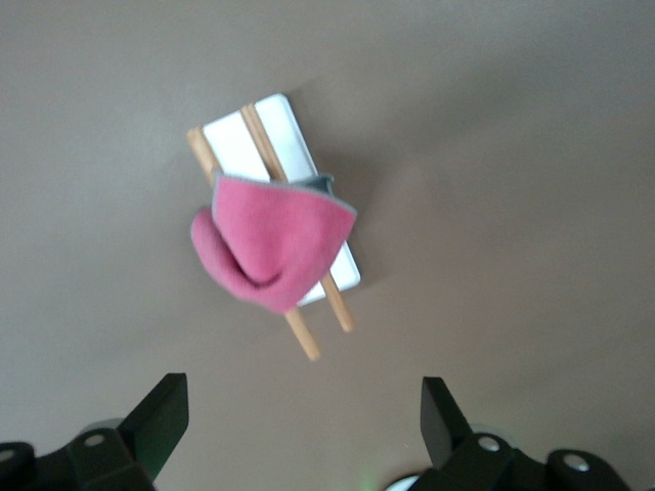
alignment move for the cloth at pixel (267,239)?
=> It needs 4.4 centimetres to the left and 5.5 centimetres up.
